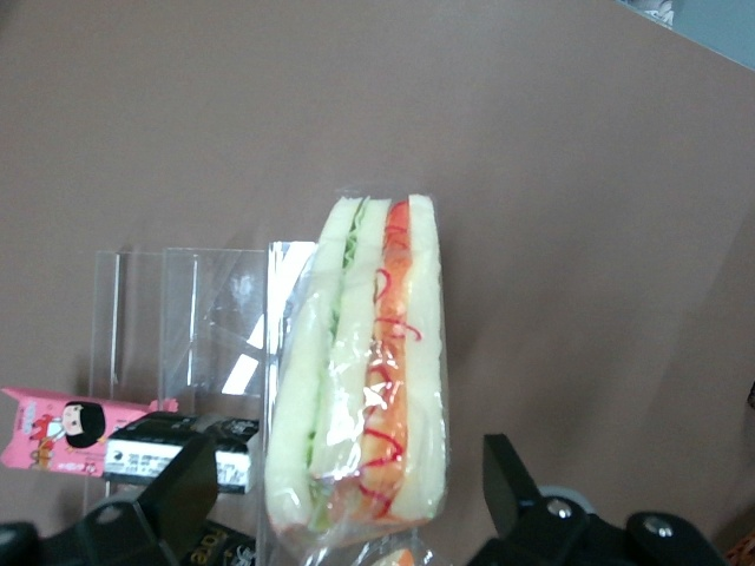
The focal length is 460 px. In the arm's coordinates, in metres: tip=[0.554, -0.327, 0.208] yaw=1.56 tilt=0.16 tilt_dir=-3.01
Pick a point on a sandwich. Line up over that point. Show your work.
Sandwich: pixel (361, 379)
Where the gripper would land: (354, 439)
Offset right in the image ~ 0.004 m
Offset up in the image ~ 0.023 m
Image right, in the arm's axes = (cos(yaw), sin(yaw)) = (cos(1.56), sin(1.56)) = (0.011, 1.000)
Image up, in the arm's axes = (-sin(yaw), cos(yaw)) = (-1.000, 0.011)
Move = offset right * image right + offset up * image up = 0.004 * (0.011, 1.000) + 0.023 * (-1.000, 0.011) = (-0.023, 0.004) m
Target = tip + move = (0.554, -0.327) + (-0.023, 0.004) = (0.531, -0.323) m
Distance to move = sqrt((-0.023)**2 + 0.004**2) = 0.023 m
Lined up before moving (within 0.02 m)? 0.023 >= 0.02, so no
